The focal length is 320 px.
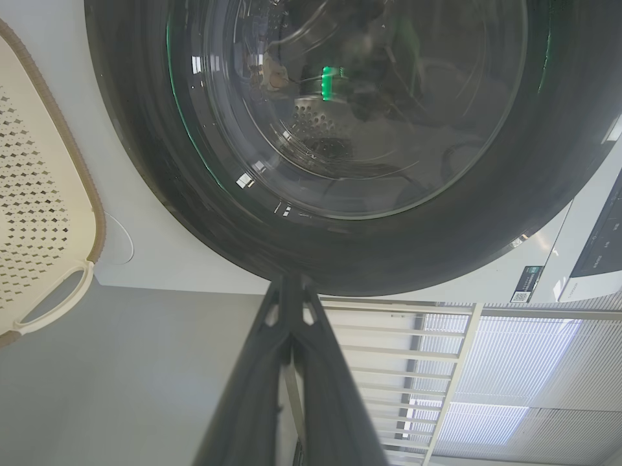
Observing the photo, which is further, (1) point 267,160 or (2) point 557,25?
(1) point 267,160

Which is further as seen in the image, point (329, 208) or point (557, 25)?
point (329, 208)

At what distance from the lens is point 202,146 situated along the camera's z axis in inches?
12.91

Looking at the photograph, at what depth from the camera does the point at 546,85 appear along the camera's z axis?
253 millimetres

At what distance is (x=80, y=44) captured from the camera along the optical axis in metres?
0.296

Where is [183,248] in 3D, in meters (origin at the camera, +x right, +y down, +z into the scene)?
(-0.177, 0.022, 0.438)

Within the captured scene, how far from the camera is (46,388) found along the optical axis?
43.8cm

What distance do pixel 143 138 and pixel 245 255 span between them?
16.5 centimetres

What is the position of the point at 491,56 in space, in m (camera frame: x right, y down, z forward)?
(0.154, -0.151, 0.266)

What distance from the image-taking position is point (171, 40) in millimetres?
264

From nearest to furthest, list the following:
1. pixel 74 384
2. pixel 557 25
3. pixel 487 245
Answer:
pixel 557 25 → pixel 487 245 → pixel 74 384

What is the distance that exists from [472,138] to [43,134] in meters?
0.449

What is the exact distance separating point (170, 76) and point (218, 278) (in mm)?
278

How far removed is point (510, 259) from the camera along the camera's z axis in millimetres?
392

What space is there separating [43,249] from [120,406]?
37.8cm

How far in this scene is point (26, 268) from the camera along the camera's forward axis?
36.4 centimetres

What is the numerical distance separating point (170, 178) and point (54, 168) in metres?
0.157

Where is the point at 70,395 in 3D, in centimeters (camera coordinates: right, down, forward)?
(-37.9, 25.8, 48.2)

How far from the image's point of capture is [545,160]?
27.5 cm

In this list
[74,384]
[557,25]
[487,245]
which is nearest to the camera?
[557,25]

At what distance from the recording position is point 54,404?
45.1cm

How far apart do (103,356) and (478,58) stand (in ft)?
2.268
